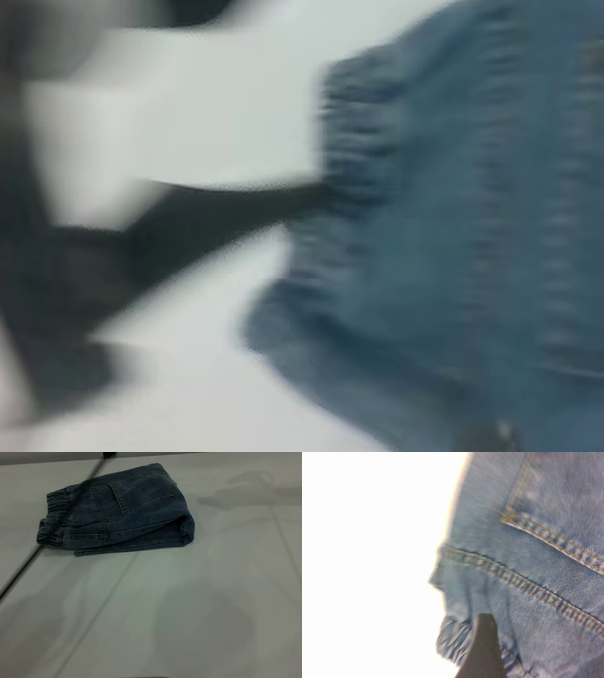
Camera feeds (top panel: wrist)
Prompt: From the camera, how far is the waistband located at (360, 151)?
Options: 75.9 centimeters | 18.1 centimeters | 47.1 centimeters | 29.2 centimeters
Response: 47.1 centimeters

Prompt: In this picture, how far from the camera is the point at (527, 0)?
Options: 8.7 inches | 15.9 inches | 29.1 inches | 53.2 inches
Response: 15.9 inches

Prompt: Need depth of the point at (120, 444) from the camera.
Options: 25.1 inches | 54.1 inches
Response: 25.1 inches

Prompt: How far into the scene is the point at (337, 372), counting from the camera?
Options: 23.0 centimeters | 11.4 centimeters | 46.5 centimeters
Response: 46.5 centimeters

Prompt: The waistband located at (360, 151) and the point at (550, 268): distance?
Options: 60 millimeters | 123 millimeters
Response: 123 millimeters

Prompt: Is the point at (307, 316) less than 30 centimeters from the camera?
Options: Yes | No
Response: No

